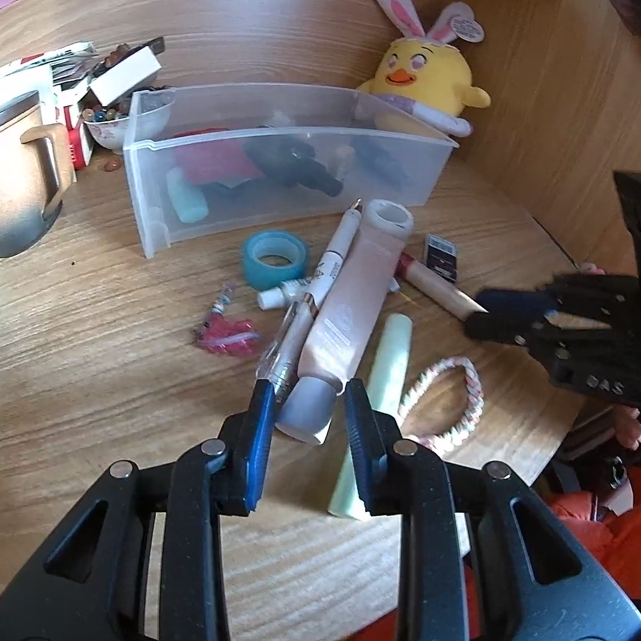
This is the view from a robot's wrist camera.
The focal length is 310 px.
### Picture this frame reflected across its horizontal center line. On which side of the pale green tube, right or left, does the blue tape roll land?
left

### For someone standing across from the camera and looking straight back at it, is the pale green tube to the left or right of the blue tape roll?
left

